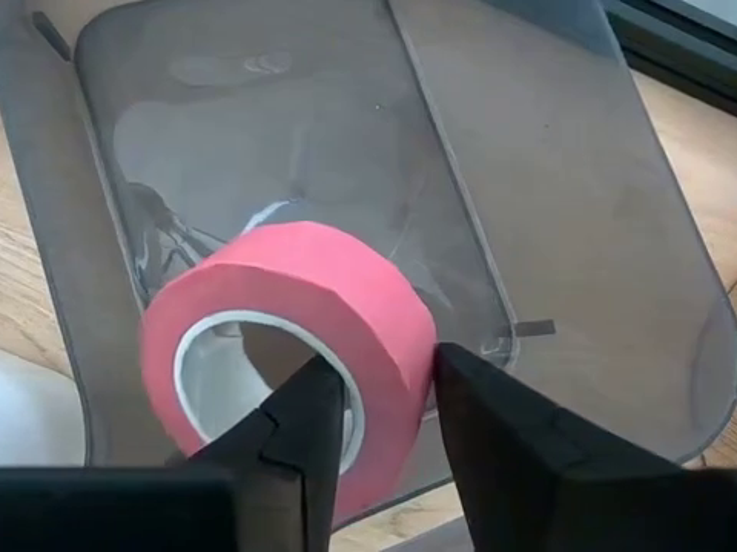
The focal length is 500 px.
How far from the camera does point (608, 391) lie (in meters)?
0.187

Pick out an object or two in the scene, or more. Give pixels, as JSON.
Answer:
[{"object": "pink tape", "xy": [294, 345]}]

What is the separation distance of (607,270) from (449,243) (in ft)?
0.201

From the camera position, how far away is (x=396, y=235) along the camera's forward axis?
0.183m

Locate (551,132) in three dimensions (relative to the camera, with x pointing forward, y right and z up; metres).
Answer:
(0.200, 0.072, 0.056)

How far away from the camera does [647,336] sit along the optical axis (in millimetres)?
193

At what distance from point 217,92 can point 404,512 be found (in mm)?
164

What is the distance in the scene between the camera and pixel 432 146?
19.1 cm

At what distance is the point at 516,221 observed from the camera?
191 mm

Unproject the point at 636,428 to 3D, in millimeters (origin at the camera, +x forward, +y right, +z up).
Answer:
(186, 98, -56)

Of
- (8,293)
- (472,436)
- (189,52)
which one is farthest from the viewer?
(189,52)

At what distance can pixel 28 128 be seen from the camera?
0.549ft

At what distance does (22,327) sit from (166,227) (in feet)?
0.187

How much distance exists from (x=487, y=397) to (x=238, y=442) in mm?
39

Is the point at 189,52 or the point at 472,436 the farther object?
the point at 189,52

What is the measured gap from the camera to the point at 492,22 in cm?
20.4

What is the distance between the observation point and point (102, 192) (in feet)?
0.552

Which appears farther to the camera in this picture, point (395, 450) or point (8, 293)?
point (8, 293)
